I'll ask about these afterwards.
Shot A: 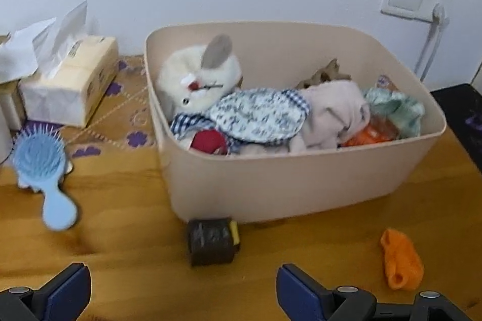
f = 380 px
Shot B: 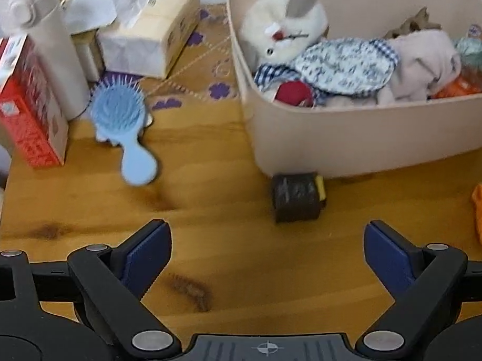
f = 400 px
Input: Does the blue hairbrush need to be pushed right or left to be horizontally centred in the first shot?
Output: right
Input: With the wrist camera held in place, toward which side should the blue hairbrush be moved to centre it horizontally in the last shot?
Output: right
